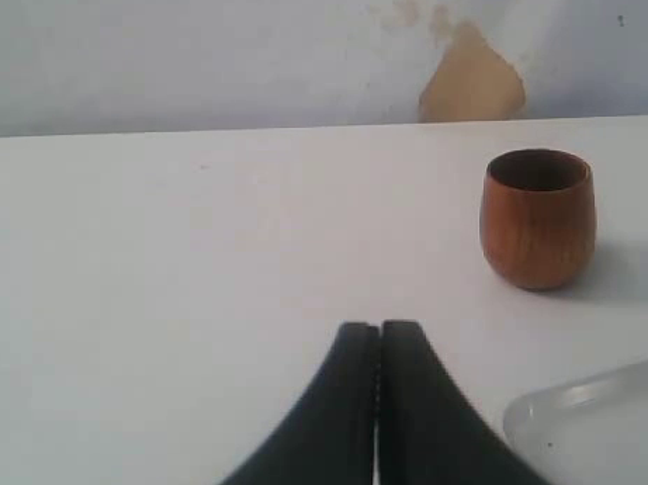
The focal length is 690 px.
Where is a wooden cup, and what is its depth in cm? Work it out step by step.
Location: (536, 217)
Edge pixels: (537, 149), (537, 288)
Size in pixels = 288 - 149 = 139 px
Physical size ~ 9.0 cm
Depth = focal length * physical size / size in pixels = 690 * 9.0 / 139 = 44.7 cm
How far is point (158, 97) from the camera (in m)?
0.732
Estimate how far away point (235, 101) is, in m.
0.730
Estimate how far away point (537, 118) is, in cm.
70.9
